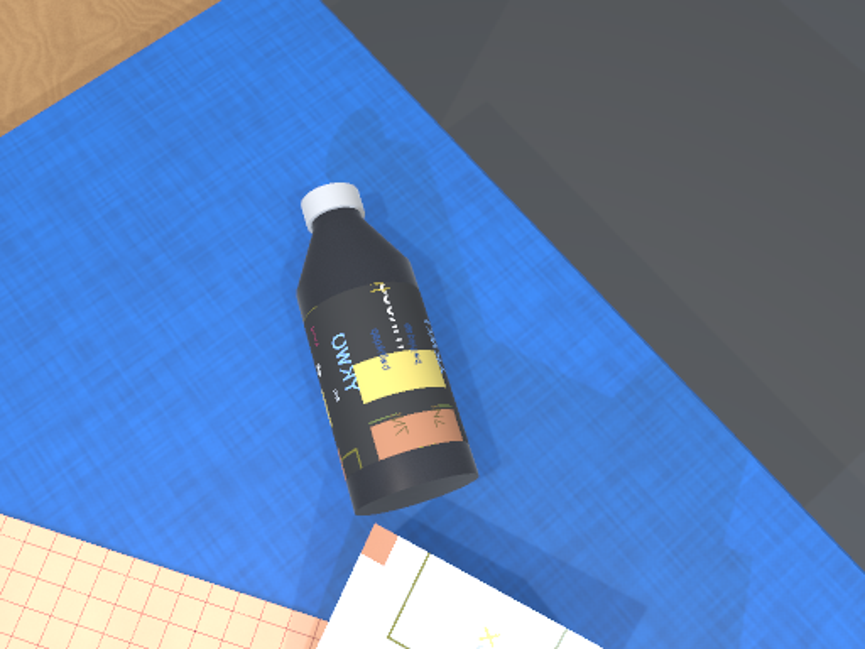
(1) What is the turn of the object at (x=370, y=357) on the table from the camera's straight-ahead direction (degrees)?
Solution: ~18°
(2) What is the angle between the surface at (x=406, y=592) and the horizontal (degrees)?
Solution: ~31°
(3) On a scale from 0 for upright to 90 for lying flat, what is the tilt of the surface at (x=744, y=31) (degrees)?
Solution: ~90°
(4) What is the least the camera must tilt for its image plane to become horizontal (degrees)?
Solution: ~20°
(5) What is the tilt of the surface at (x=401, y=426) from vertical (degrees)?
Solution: ~88°
